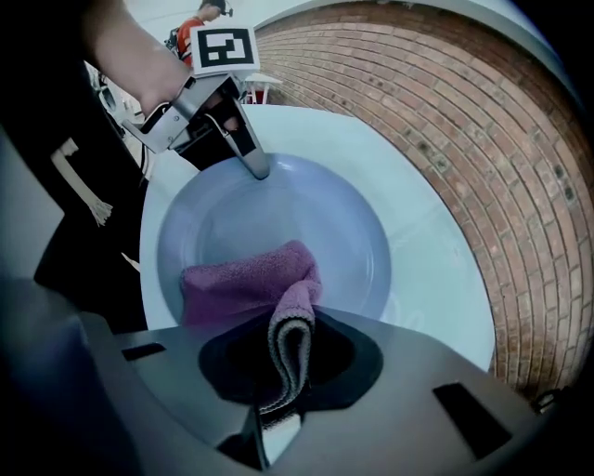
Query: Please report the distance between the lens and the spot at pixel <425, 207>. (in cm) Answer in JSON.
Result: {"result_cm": 29.7}
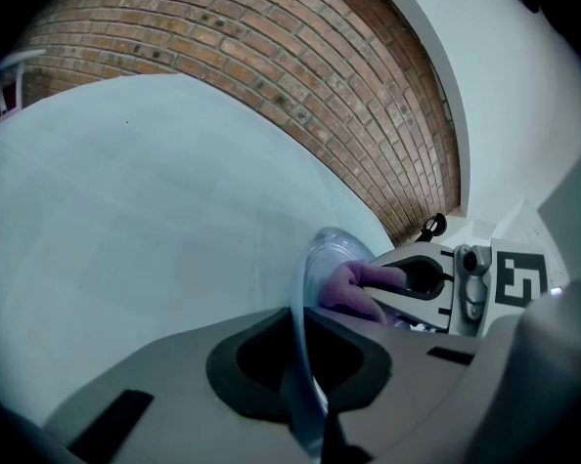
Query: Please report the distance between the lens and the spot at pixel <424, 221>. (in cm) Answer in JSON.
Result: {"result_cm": 101.5}
